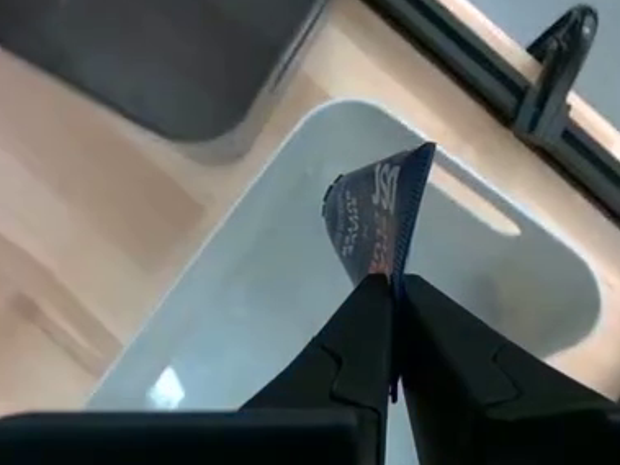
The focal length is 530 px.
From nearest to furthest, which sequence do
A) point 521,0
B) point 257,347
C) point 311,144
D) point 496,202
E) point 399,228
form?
point 399,228 < point 496,202 < point 311,144 < point 257,347 < point 521,0

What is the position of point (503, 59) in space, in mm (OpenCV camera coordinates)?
(104, -93, 275)

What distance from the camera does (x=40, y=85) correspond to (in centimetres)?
28.0

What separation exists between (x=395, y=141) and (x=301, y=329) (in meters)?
0.110

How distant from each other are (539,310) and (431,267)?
0.059 m

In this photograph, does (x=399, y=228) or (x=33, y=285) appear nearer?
(x=399, y=228)

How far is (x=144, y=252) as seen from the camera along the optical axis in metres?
0.275

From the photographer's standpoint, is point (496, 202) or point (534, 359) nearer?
point (534, 359)

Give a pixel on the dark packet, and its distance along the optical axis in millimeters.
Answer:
(372, 220), 122 millimeters

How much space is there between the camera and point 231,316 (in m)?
0.270

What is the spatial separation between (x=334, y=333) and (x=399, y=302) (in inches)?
0.74

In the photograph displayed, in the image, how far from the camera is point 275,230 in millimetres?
273

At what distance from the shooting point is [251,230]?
26.3 centimetres

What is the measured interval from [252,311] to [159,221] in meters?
0.066

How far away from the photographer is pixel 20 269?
272mm

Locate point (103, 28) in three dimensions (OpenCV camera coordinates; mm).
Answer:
(-107, -107, 282)

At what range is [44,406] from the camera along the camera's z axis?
0.267 m

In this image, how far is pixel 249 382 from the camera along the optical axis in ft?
0.879
